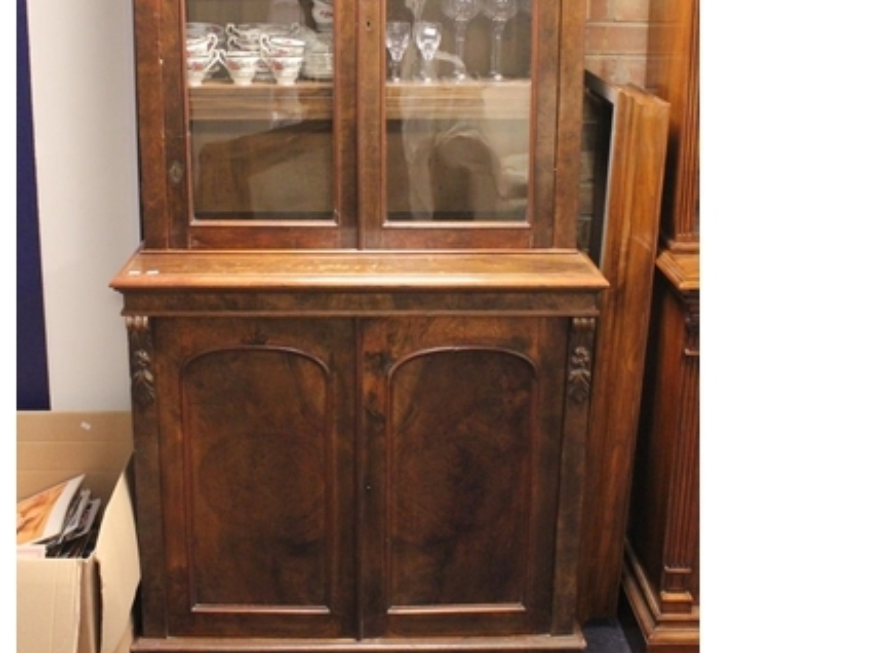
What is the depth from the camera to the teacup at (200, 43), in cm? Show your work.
Edge pixels: (185, 46), (218, 41)
Actual span parallel to the image plane ≈ 6.5 cm
Span in the image = √((218 − 185)² + (46 − 41)²) = 33 px
Focal length ≈ 1020 px
Distance from the camera = focal length × actual span ÷ span in the image = 1020 × 6.5 ÷ 33 = 200.9 cm
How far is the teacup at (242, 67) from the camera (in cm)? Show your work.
Edge pixels: (219, 60), (260, 60)
Actual span parallel to the image plane ≈ 8.0 cm
Span in the image = 260 − 219 = 41 px
Distance from the camera = focal length × actual span ÷ span in the image = 1020 × 8.0 ÷ 41 = 199.0 cm
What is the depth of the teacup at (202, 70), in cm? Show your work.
Edge pixels: (198, 54), (198, 86)
Actual span parallel to the image plane ≈ 6.3 cm
Span in the image = 86 − 54 = 32 px
Distance from the camera = focal length × actual span ÷ span in the image = 1020 × 6.3 ÷ 32 = 200.8 cm
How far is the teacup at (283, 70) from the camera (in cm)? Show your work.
Edge pixels: (264, 60), (303, 60)
Actual span parallel to the image plane ≈ 7.8 cm
Span in the image = 303 − 264 = 39 px
Distance from the camera = focal length × actual span ÷ span in the image = 1020 × 7.8 ÷ 39 = 204.0 cm
